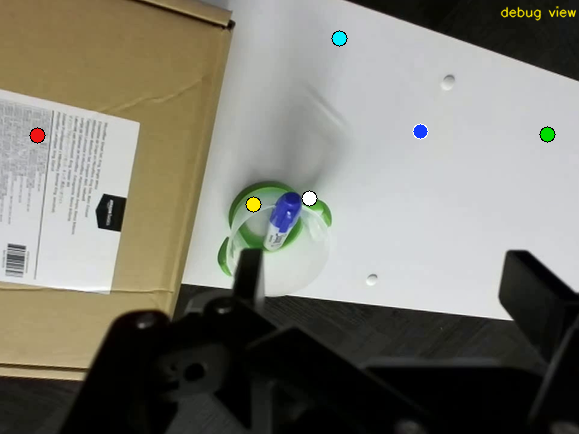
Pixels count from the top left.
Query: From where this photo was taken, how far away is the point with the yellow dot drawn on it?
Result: Around 39.3 centimeters.
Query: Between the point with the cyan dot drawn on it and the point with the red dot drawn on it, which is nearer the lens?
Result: The point with the red dot drawn on it.
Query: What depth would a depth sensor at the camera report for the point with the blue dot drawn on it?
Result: Around 43.6 centimeters.
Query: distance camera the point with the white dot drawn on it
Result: Around 41.5 centimeters.
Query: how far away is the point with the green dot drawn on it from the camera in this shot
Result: Around 46.6 centimeters.
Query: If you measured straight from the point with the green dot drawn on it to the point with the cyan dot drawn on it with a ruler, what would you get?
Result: Around 25.5 centimeters.
